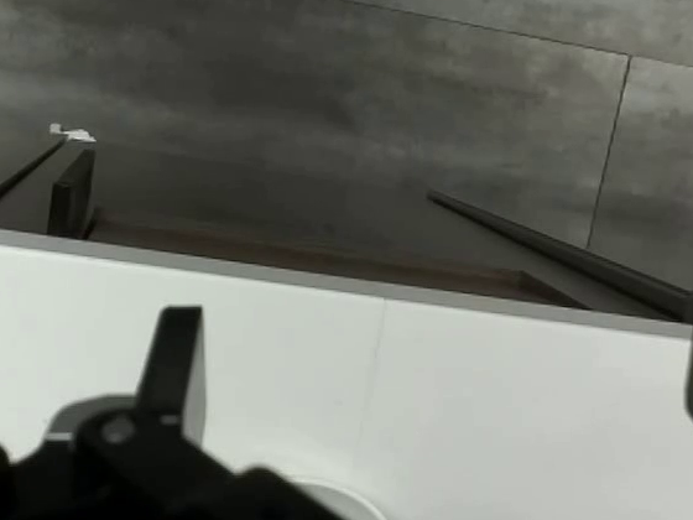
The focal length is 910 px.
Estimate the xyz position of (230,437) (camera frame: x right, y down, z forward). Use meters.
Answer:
(-0.059, 0.090, 0.461)

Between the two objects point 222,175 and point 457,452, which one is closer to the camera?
point 457,452

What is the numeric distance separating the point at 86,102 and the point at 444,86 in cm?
54.5

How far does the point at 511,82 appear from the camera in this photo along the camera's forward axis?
1.423 meters

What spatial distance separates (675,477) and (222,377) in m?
0.255

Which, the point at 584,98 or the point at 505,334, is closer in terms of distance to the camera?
the point at 505,334

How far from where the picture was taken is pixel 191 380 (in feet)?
0.435

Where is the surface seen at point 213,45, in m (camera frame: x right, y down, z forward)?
(-0.199, -0.320, 1.328)

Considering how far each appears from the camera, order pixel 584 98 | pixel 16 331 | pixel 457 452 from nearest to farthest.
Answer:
pixel 16 331
pixel 457 452
pixel 584 98

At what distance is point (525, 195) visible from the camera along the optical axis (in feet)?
4.816

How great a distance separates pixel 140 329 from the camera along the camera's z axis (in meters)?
0.439

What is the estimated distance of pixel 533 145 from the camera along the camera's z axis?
1.452 m

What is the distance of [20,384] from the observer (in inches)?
17.02

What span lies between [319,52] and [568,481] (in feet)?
3.184

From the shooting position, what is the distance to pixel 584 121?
146.0cm

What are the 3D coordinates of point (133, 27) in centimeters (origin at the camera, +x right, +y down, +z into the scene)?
(-31.4, -34.1, 130.3)

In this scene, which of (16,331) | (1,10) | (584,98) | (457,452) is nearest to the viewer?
(16,331)

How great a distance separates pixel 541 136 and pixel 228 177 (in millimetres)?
501

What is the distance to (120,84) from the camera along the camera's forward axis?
1317 millimetres

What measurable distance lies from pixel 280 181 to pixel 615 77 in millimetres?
559

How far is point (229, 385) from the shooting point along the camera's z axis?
45.5 centimetres

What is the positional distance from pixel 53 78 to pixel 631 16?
890mm

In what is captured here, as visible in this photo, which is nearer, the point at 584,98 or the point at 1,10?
the point at 1,10
